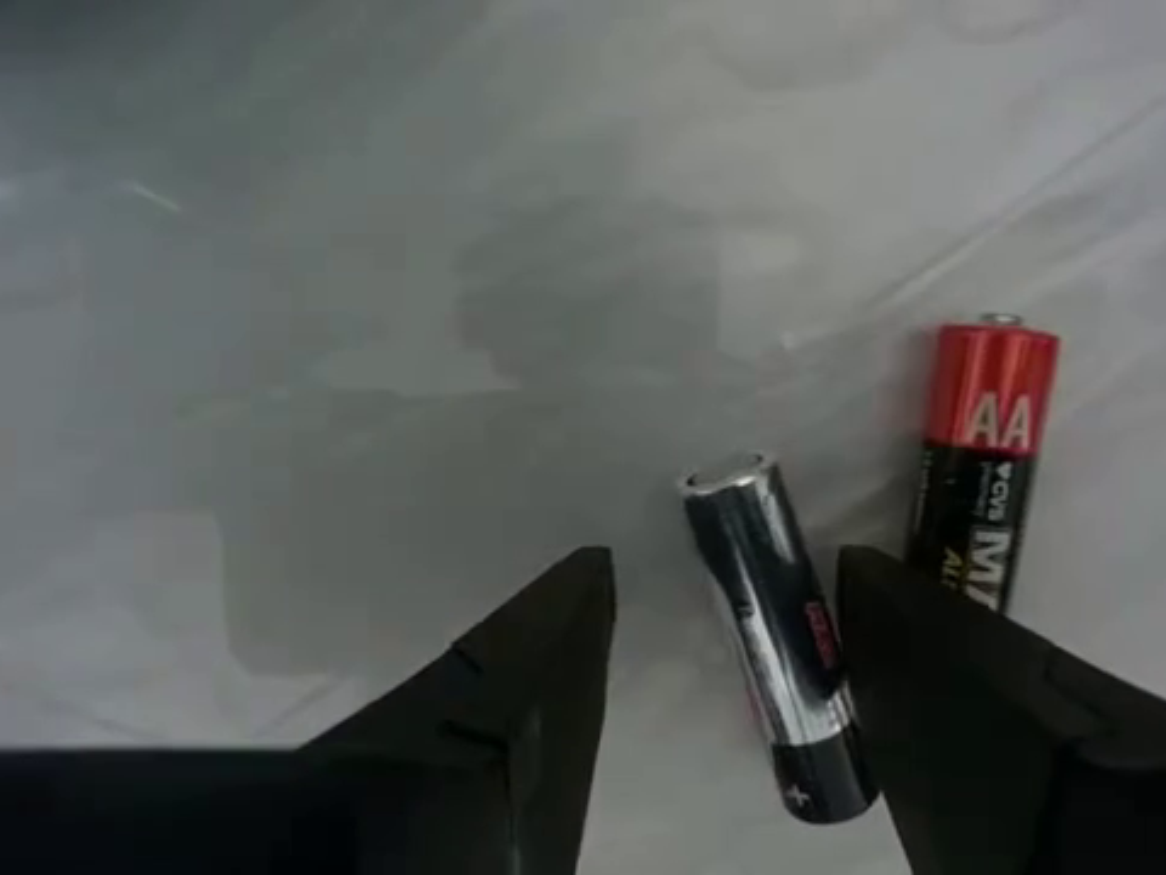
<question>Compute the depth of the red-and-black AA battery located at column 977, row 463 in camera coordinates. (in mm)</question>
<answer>Somewhere near 99 mm.</answer>
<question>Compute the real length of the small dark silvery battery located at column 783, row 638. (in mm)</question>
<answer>Somewhere around 50 mm.</answer>
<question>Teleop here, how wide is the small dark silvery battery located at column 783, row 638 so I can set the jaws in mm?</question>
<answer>Somewhere near 13 mm.</answer>
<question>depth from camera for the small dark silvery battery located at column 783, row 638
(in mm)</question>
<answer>Around 101 mm.</answer>
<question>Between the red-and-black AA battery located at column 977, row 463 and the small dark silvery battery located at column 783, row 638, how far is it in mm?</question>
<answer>Approximately 33 mm.</answer>
